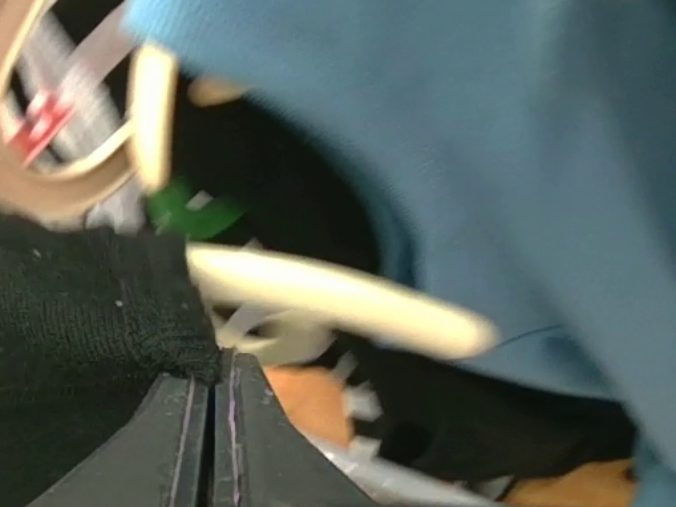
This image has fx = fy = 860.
Which is nearer to us in this shot, point (x=543, y=279) or point (x=129, y=469)? Answer in a sentence.
Answer: Point (x=129, y=469) is closer.
When you look at this picture and think about how far things are from the camera, which would you say is nearer, point (x=444, y=301) or point (x=315, y=483)? Answer in a sentence.
Answer: Point (x=315, y=483) is in front.
How far away from the viewer does point (x=674, y=353) sit? Tell me briefly.
Answer: Roughly 380mm.
